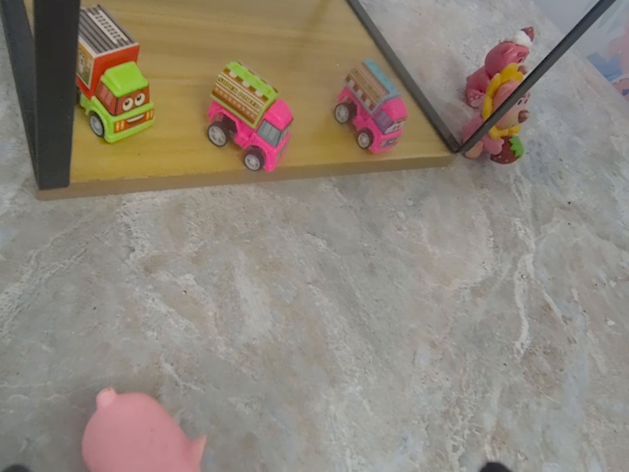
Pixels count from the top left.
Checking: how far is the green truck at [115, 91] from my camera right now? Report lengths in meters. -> 0.197 m
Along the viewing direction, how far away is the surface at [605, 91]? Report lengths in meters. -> 0.639 m
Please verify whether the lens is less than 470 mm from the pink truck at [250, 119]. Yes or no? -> yes
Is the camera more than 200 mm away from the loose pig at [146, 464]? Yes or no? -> no
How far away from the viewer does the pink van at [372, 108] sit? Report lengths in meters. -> 0.296 m
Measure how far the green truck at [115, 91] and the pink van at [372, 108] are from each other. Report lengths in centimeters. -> 16.1 cm
